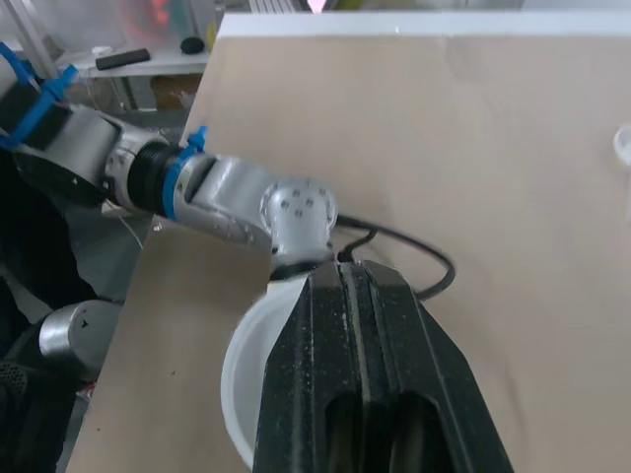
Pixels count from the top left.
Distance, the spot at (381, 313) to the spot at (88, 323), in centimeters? 43.6 centimeters
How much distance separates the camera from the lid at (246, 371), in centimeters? 11.5 centimeters
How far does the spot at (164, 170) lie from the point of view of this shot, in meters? 0.278 meters
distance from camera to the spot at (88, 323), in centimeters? 41.1 centimeters
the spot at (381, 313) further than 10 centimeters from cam no
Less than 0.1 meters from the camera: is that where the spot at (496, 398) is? no
